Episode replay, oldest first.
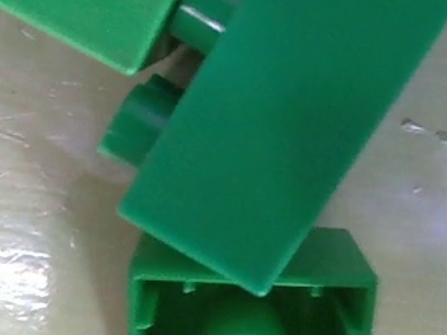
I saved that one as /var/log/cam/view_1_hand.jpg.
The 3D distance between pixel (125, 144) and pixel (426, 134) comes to 5.1 cm.
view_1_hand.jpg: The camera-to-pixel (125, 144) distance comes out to 6.5 cm.
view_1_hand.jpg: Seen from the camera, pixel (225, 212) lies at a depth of 6.3 cm.
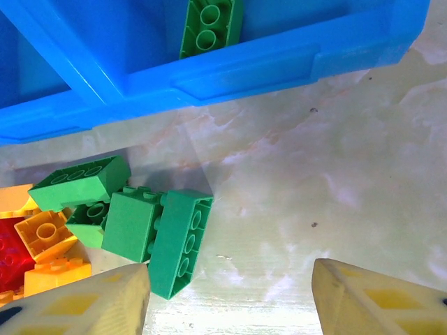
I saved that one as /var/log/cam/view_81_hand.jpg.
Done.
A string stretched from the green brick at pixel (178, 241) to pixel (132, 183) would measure 7.2 cm.
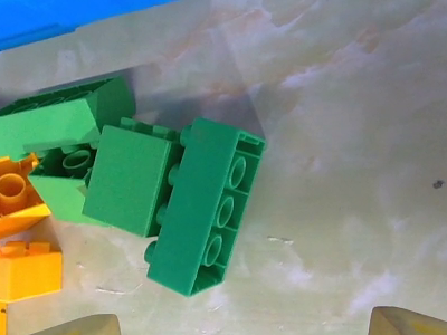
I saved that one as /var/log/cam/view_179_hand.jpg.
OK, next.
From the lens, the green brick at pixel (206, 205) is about 15.7 cm away.
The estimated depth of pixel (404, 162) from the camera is 16.1 cm.
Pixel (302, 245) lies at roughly 17.4 cm from the camera.
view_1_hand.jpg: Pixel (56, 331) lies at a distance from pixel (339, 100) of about 6.7 cm.
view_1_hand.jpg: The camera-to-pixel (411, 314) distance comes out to 10.0 cm.
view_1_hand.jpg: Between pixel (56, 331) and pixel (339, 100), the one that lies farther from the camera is pixel (56, 331).
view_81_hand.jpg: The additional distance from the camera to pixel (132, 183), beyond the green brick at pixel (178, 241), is 4.8 cm.
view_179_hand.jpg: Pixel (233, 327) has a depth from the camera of 18.3 cm.
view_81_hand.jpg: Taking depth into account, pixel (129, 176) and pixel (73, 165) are 4.7 cm apart.
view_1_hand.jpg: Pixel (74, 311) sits 10.1 cm from the camera.
